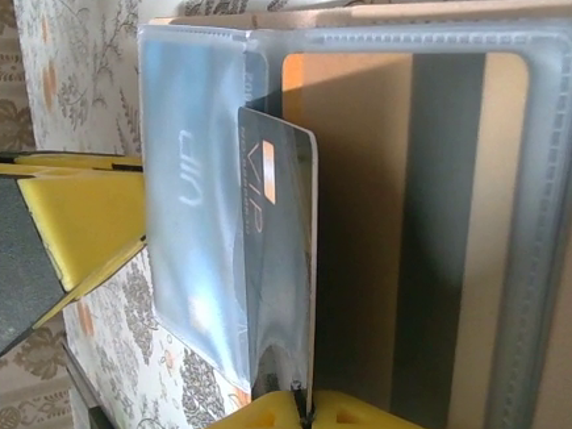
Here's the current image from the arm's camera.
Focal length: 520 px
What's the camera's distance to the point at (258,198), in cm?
Roughly 11.0 centimeters.
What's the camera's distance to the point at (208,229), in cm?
Roughly 13.7 centimeters.
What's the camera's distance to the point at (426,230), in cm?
Roughly 8.2 centimeters.
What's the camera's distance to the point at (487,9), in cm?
Roughly 7.5 centimeters.
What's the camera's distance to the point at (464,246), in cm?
Roughly 7.7 centimeters.
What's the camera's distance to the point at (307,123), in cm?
Roughly 10.1 centimeters.
